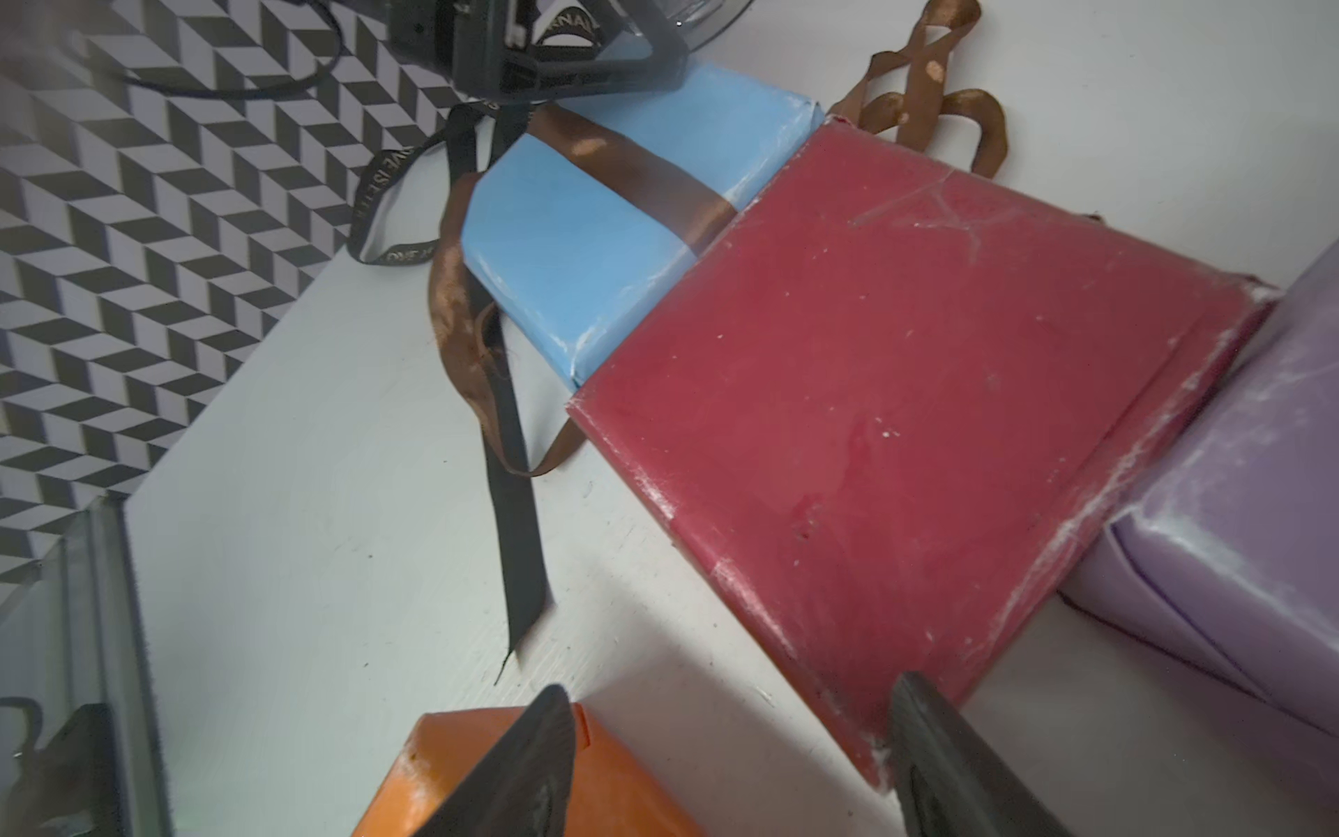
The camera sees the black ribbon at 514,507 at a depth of 25 centimeters.
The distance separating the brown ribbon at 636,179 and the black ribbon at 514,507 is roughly 16 centimeters.
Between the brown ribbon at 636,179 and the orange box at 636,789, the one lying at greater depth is the brown ribbon.
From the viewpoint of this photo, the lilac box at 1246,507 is 9 centimeters away.
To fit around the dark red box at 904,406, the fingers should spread 13 centimeters.
